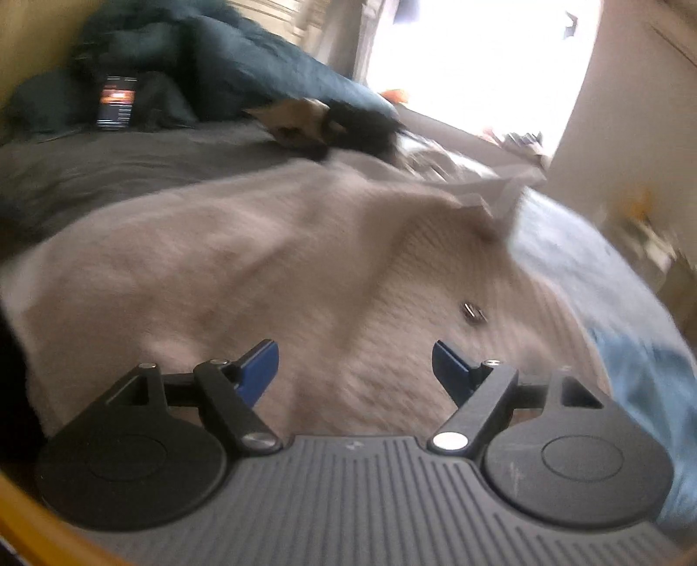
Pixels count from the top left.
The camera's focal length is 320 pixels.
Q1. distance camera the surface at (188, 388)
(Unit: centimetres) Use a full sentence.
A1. From where the picture was taken, the surface at (188, 388) is about 8.5 cm away.

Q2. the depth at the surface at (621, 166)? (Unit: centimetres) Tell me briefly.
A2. The camera depth at the surface at (621, 166) is 158.8 cm.

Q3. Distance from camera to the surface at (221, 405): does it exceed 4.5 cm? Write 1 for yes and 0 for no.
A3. 1

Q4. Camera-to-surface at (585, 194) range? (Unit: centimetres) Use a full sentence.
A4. The z-distance from the camera to the surface at (585, 194) is 180.1 cm.

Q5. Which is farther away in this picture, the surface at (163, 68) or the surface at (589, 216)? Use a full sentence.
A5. Between the surface at (163, 68) and the surface at (589, 216), the object deeper in the scene is the surface at (589, 216).

